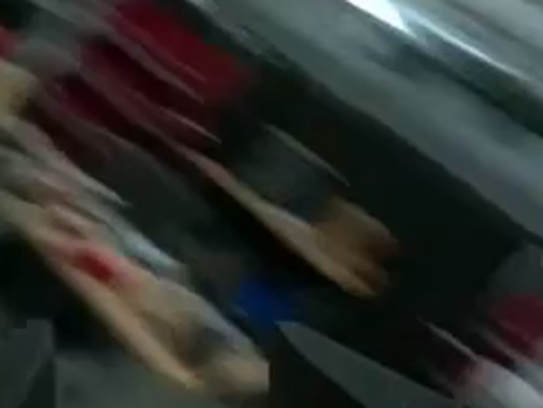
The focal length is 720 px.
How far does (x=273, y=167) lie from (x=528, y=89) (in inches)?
52.90

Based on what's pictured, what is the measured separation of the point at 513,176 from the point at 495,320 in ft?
2.475

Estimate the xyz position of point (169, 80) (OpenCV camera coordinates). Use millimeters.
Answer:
(-625, -749, 4390)

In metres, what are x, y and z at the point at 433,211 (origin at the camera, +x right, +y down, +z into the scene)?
(0.822, 0.047, 4.091)

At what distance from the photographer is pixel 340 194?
13.824 feet

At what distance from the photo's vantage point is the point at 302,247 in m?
4.202

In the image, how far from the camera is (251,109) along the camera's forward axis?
4360 millimetres

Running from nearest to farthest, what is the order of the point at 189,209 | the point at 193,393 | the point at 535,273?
the point at 193,393 < the point at 189,209 < the point at 535,273

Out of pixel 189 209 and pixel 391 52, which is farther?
pixel 391 52

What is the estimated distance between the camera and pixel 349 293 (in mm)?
4104

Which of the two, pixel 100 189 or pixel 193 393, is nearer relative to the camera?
pixel 193 393

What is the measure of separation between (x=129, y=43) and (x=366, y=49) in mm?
1394

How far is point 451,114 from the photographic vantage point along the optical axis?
13.638 feet

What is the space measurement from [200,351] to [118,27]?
3.016 metres

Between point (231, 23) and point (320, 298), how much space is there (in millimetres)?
1698

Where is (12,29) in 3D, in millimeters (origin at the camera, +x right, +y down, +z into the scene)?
(-1035, -707, 2773)

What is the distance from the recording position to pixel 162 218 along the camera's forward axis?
9.040ft

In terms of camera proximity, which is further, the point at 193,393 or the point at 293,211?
the point at 293,211

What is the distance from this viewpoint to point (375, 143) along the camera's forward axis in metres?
4.214

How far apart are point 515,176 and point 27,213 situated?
9.364ft

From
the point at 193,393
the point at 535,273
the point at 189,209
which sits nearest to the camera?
the point at 193,393

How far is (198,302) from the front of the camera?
2.002m

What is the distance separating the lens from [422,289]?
4008 mm
